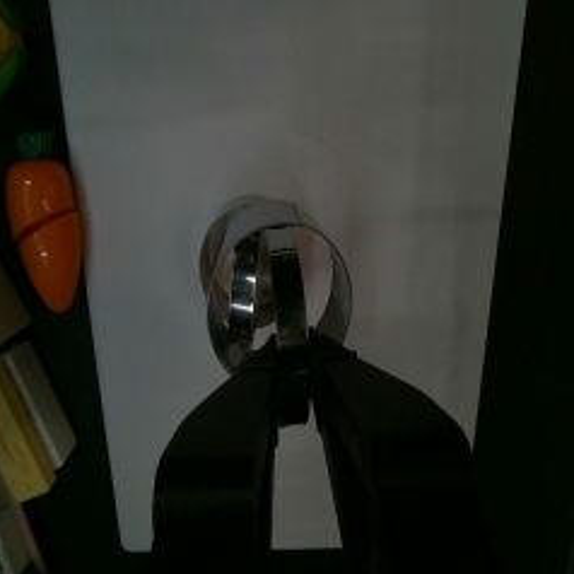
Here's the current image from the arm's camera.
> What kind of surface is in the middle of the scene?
It is a plain white board or sheet lying on a dark surface.
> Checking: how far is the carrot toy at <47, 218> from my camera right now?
22.0 cm.
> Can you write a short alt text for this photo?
A black gripper reaches over a white board towards shiny metal rings, with colourful objects along the left edge.
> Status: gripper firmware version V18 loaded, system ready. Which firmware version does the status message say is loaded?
The status message says firmware version V18 is loaded.
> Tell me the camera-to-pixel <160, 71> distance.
22.2 cm.
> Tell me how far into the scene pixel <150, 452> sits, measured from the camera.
28.8 cm.
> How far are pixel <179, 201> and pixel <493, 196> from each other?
20.1 cm.
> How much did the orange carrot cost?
I can't tell what it cost, because the photo doesn't show a price.
